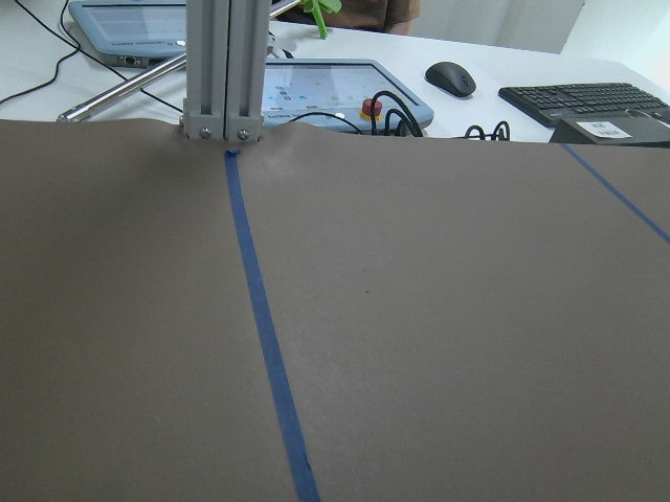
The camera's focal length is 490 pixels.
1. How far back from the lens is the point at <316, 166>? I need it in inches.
17.1 in.
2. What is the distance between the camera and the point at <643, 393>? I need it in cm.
30.9 cm.
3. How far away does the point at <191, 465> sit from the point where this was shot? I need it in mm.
223 mm.
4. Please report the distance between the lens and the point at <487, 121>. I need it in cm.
83.2 cm.
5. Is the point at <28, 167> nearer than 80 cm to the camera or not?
Yes.
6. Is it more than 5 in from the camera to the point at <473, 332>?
Yes.
